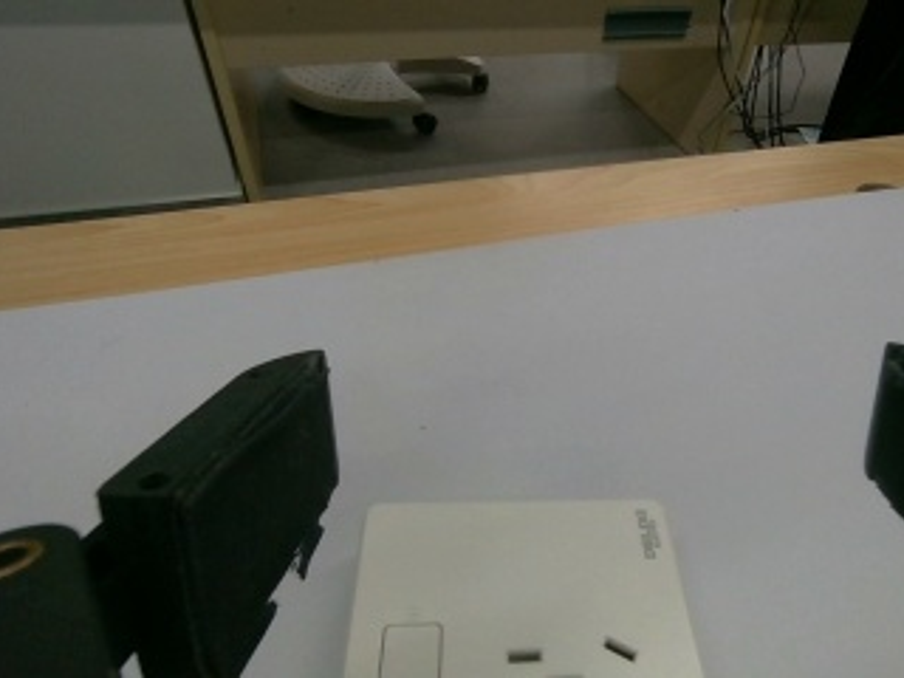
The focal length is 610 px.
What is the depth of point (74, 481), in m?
0.19
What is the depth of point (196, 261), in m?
0.30
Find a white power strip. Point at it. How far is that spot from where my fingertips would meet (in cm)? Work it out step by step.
Where the fingertips would meet: pixel (592, 374), depth ≈ 11.2 cm
White power strip: pixel (526, 591), depth ≈ 15.5 cm
Ahead = object depth - fingertip depth = 15.5 - 11.2 = 4.3 cm
Right of the fingertips ≈ -1.3 cm
Down from the fingertips ≈ 5.8 cm
Straight-line distance = √(ahead² + right² + down²) = √(4.3² + (-1.3)² + 5.8²) = 7.3 cm
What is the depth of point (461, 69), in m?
1.87
